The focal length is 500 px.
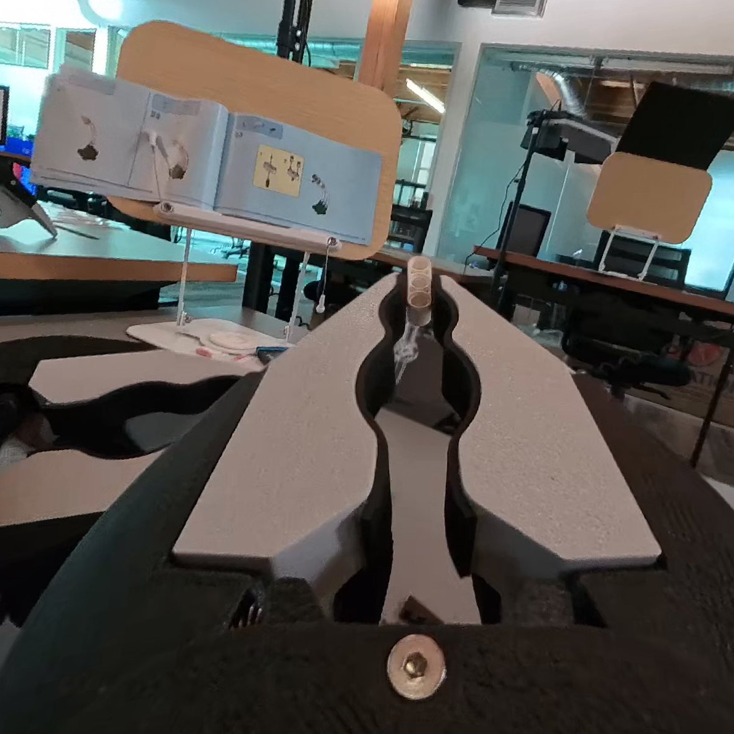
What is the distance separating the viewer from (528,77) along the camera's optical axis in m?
3.81

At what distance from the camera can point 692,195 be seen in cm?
138.4

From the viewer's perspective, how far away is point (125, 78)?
57.2 cm

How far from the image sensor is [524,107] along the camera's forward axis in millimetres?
3869

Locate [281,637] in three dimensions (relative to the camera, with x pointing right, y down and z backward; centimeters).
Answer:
(-0.8, 2.8, -5.7)

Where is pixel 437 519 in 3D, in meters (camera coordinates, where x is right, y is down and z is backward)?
(0.058, 0.113, -0.385)

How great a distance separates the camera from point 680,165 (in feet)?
4.44

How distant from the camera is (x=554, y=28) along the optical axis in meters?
3.38

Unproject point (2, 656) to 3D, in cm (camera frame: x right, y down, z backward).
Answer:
(-14.8, 11.7, -23.8)

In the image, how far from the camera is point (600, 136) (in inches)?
60.73

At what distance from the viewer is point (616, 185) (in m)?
1.42

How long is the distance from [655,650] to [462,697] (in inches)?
0.82

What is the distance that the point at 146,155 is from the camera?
22.80 inches

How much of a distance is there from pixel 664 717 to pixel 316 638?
3.5 cm
